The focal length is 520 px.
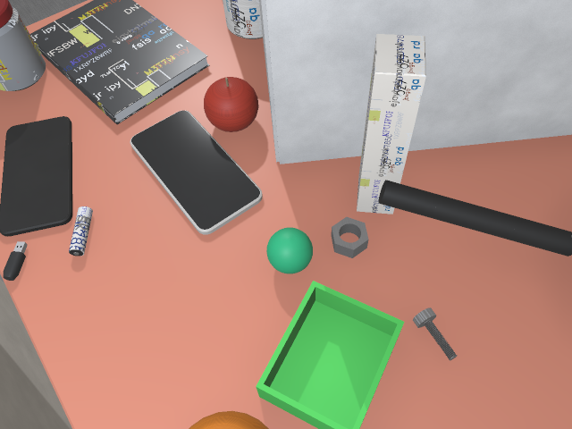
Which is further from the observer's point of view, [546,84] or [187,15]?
[187,15]

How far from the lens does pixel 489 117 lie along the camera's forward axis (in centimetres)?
52.9

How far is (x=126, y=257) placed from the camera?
19.92 inches

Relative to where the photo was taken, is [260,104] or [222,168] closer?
[222,168]

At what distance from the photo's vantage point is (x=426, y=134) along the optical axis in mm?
542

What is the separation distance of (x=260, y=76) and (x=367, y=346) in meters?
0.356

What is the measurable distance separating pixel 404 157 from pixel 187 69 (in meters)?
0.314

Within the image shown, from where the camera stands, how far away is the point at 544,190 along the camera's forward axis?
528 mm

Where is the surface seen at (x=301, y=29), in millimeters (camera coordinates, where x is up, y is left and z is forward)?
(149, -13, 418)

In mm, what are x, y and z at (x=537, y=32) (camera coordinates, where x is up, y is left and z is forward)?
(156, -215, 444)

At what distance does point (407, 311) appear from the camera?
0.464 metres

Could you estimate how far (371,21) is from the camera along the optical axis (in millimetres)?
419

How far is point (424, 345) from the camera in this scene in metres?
0.447

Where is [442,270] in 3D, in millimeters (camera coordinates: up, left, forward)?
(-52, -147, 484)

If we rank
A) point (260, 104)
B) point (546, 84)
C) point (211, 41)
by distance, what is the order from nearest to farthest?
point (546, 84) → point (260, 104) → point (211, 41)

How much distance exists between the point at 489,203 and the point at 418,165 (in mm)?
81

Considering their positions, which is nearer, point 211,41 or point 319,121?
point 319,121

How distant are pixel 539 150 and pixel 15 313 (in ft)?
3.047

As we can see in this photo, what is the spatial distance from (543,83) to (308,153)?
0.237 meters

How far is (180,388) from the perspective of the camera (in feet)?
1.430

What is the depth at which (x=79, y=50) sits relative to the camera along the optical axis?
0.654 meters

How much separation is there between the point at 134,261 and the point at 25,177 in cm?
16.5

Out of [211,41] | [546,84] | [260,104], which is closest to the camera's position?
[546,84]
